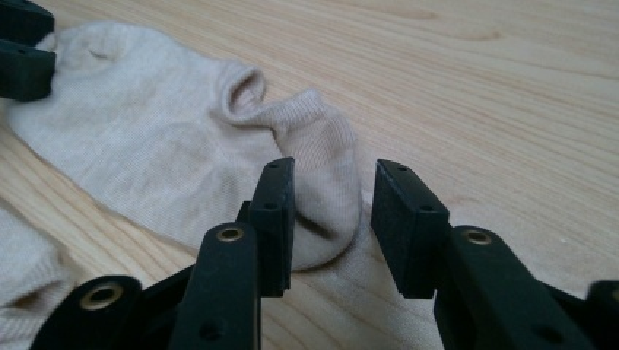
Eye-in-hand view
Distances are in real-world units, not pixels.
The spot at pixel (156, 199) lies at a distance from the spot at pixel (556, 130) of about 6.2 inches.
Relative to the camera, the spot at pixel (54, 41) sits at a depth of 6.2 inches.
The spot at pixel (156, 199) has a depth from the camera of 4.7 inches.
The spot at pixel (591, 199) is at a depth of 4.3 inches.
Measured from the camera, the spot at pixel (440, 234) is 2.7 inches away.
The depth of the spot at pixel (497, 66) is 5.7 inches.
